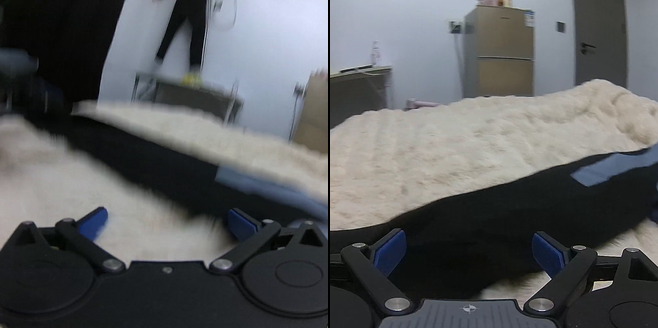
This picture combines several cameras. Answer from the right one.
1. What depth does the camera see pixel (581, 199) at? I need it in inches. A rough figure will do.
Estimated at 11 in.
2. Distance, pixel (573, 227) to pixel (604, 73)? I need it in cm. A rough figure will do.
That's roughly 235 cm.
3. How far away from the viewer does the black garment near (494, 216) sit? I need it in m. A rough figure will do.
Approximately 0.25 m.
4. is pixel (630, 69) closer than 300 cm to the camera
yes
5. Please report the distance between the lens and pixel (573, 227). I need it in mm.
I'd say 236 mm.
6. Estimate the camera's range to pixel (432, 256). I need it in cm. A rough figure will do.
Somewhere near 19 cm.
